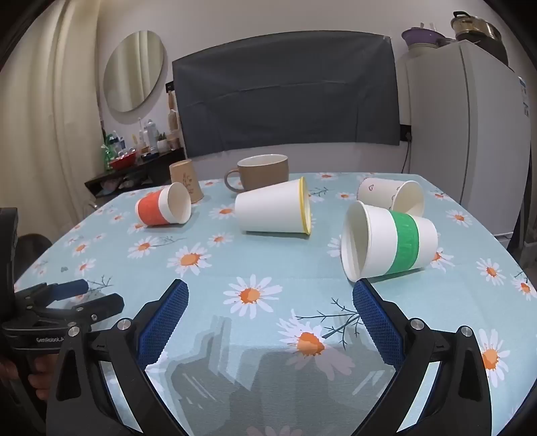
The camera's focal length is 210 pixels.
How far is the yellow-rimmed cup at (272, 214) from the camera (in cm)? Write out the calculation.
Physical size ~ 5.9 cm
Opposite edges: (269, 185), (275, 232)
Size in the image = sqrt((275 - 269)**2 + (232 - 185)**2) = 47 px
Distance = focal length * physical size / size in the image = 210 * 5.9 / 47 = 26.4 cm
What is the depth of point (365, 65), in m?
0.69
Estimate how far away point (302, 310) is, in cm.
16.5
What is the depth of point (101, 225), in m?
0.39
